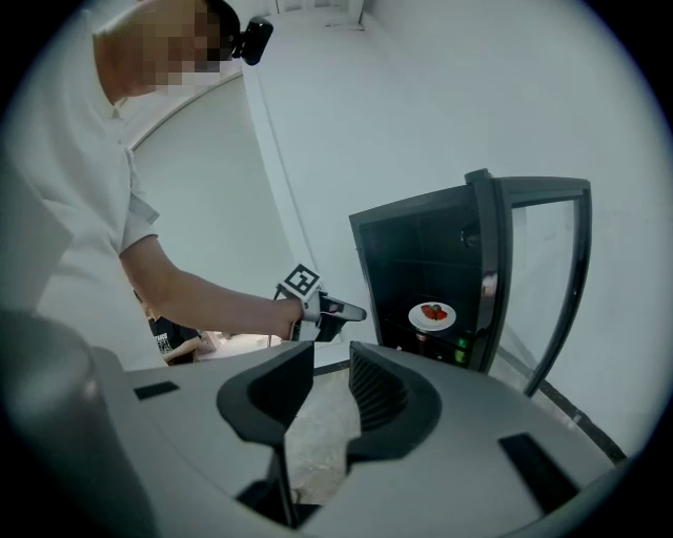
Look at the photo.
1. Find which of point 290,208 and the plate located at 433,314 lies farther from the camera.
Point 290,208
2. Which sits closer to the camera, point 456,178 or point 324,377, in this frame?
Point 456,178
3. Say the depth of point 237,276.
102.8 cm
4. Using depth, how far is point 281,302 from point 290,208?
65.5 cm
